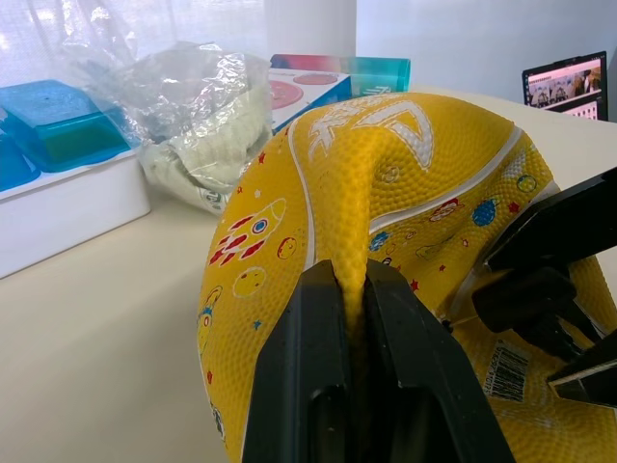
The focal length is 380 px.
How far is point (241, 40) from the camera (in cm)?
62.0
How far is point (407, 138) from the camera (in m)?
0.11
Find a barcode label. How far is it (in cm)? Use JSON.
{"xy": [504, 383], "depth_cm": 15.9}
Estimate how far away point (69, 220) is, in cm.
29.7
